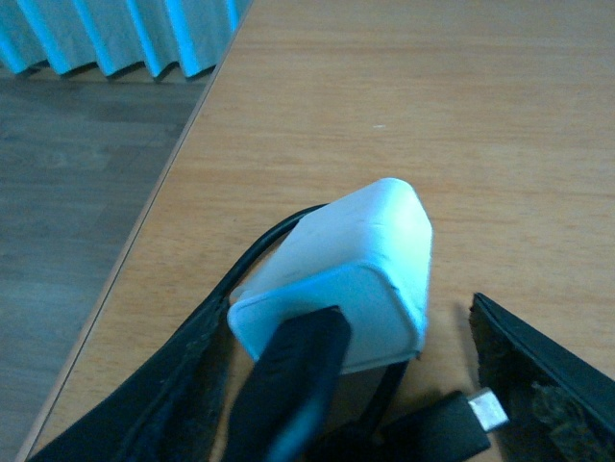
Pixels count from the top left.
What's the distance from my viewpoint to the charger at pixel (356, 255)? 3.1 inches
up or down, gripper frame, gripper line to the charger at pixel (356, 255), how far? Up 1.1 inches
